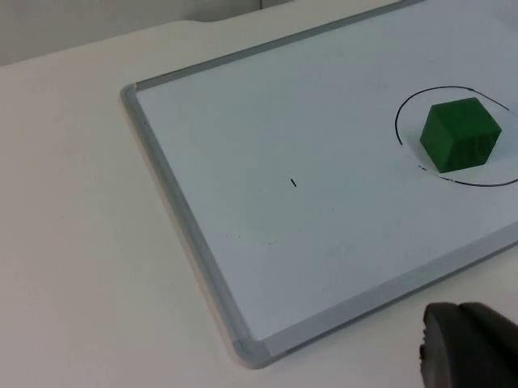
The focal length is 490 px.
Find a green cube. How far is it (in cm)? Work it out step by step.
Position in the image: (461, 132)
Opposite edges: (454, 101), (467, 167)
Size in pixels = sqrt((467 - 454)^2 + (167 - 101)^2) = 67 px
Actual size ≈ 6.9 cm
Distance = focal length * actual size / size in pixels = 490 * 6.9 / 67 = 50.5 cm
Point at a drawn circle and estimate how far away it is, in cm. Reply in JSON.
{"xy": [486, 97], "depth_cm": 58.4}
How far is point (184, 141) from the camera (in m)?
0.56
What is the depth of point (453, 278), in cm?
43.6
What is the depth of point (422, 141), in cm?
53.2
